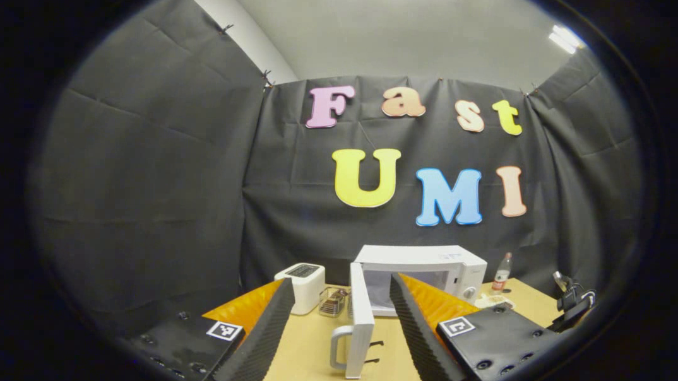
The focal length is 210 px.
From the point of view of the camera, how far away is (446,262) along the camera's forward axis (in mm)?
528

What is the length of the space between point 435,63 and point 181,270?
10.672 ft

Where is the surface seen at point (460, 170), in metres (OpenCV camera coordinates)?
(0.642, -0.117, 0.925)

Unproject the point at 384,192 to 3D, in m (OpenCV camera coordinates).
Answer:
(0.221, 0.013, 0.972)

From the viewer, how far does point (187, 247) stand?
2.248 ft

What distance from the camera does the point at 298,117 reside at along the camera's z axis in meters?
1.176

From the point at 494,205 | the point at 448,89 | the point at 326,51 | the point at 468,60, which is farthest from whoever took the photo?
the point at 326,51

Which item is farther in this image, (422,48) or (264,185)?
(422,48)

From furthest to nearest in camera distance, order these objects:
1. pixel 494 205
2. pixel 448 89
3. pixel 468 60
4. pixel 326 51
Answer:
pixel 326 51 > pixel 468 60 > pixel 448 89 > pixel 494 205

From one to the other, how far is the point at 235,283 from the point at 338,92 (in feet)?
4.814

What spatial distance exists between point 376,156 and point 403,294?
3.138 ft

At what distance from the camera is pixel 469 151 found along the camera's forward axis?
3.050 ft

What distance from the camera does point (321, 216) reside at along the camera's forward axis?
1.004 meters

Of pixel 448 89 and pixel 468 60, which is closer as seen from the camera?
pixel 448 89

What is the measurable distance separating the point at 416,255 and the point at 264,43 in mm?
2972

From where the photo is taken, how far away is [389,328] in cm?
50.2

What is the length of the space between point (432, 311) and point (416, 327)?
0.68 inches

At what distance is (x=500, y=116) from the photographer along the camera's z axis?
910 mm

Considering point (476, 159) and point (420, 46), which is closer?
point (476, 159)

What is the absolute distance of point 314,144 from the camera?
1.104 meters

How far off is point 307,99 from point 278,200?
30.27 inches

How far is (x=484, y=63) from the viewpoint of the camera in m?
1.517

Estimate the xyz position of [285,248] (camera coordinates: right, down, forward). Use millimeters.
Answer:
(-284, 354, 1009)
